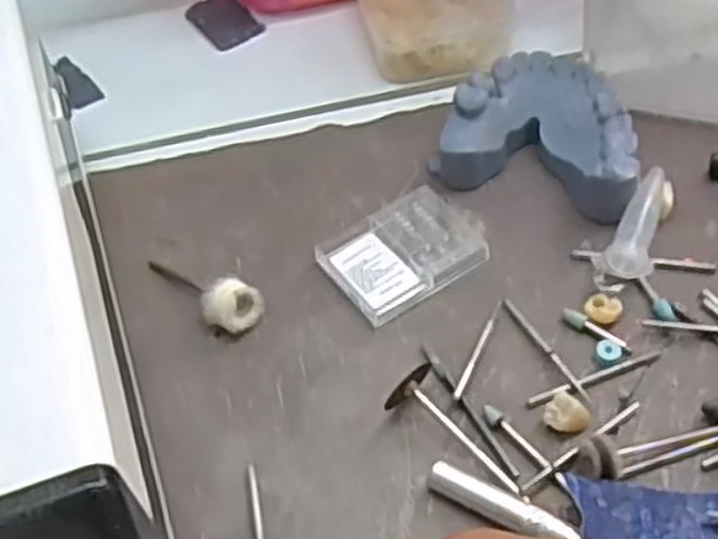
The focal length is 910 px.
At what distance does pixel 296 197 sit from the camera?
312 mm

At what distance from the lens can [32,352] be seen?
19.5 cm

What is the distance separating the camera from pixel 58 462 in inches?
6.97

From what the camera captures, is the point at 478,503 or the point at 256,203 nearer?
the point at 478,503

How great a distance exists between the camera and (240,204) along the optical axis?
31.1 cm

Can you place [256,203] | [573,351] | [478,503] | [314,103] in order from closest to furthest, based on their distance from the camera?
1. [478,503]
2. [573,351]
3. [256,203]
4. [314,103]

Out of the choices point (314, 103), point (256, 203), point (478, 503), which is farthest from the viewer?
point (314, 103)

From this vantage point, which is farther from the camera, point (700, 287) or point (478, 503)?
point (700, 287)

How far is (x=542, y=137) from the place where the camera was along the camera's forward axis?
310 mm

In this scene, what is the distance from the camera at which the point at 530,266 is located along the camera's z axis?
28.5 cm

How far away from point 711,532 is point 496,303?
89 mm

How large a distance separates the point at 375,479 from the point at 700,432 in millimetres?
89

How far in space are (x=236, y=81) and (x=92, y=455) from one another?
0.206 m

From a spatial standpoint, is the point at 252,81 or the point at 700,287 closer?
the point at 700,287

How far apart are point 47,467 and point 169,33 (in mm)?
241

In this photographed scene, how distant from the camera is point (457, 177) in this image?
30.2cm

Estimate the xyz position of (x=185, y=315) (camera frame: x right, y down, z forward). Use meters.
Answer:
(-0.052, 0.014, 0.283)

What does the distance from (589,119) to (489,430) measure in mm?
114

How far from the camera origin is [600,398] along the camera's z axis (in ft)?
0.824

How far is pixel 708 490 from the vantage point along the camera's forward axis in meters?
0.233

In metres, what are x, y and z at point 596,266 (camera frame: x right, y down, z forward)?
(0.074, -0.001, 0.279)

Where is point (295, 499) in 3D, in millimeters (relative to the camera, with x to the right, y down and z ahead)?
(-16, 60, 241)

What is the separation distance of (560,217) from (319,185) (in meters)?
0.083
